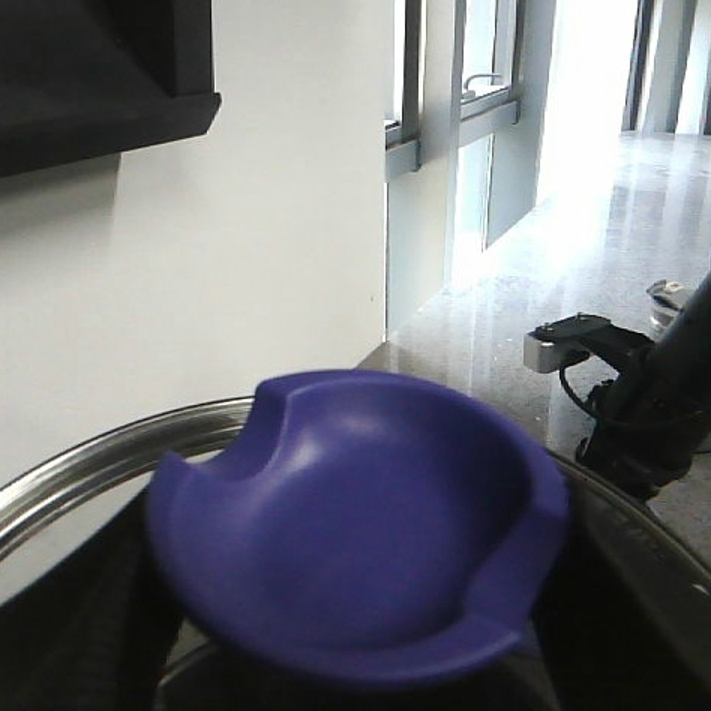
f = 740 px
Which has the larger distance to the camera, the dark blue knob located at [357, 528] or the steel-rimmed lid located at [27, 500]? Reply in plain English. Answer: Between the dark blue knob located at [357, 528] and the steel-rimmed lid located at [27, 500], the greater distance from the camera belongs to the steel-rimmed lid.
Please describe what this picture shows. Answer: The picture shows a close view of a purple-blue knob on a metal-rimmed lid, with a white wall, windows, a shiny floor and part of a black robotic device in the background.
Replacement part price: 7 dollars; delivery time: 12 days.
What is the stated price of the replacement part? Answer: 7 dollars
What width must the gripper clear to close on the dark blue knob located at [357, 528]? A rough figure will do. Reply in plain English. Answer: To fit around the dark blue knob located at [357, 528], the fingers should spread 0.05 m.
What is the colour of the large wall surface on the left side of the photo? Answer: The wall surface is white.
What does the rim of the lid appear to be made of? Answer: The rim appears to be made of shiny metal.
